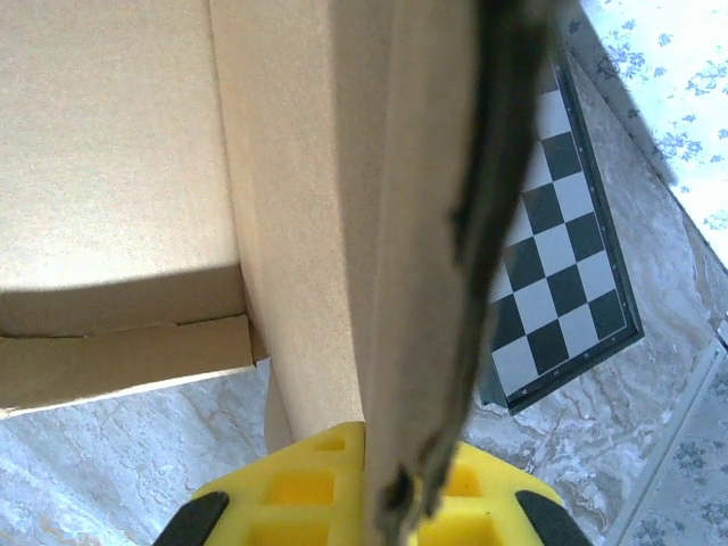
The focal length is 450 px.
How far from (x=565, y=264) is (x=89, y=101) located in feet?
1.261

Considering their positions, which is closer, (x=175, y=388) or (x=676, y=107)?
(x=175, y=388)

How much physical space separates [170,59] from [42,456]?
0.869 ft

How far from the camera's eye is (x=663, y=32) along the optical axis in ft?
1.347

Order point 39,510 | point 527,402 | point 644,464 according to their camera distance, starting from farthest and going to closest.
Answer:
point 644,464
point 527,402
point 39,510

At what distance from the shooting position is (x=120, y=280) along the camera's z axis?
281 millimetres

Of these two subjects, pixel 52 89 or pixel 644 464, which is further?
pixel 644 464

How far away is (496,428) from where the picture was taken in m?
0.424

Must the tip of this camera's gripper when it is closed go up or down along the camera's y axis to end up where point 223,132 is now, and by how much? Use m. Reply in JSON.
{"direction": "up", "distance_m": 0.116}

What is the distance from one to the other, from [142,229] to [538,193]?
324 millimetres

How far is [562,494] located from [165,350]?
0.411m

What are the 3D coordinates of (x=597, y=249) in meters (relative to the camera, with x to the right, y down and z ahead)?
(0.224, -0.023, 0.426)

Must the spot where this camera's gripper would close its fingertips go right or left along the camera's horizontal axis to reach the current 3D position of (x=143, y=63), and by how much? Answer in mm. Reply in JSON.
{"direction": "left", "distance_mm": 114}

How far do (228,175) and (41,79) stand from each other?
9.9 centimetres

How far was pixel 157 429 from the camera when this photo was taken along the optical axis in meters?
0.316

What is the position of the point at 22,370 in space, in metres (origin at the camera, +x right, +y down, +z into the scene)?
(-0.205, 0.058, 0.263)

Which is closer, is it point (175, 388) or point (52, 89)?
point (52, 89)

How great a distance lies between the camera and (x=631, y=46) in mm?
437

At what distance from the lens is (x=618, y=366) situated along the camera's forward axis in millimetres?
487

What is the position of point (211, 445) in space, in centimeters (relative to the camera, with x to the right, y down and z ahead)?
(-11.5, 12.8, 33.0)

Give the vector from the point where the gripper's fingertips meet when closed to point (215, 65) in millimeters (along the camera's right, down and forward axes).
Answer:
(-79, -144, 137)

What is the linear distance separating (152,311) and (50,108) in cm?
13.3

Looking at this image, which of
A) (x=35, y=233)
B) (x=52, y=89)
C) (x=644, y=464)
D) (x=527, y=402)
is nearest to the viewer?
(x=52, y=89)

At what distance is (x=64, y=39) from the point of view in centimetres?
21.1

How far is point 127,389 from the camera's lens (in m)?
0.263

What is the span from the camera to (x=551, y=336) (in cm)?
40.1

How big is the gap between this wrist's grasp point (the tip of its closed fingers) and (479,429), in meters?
0.359
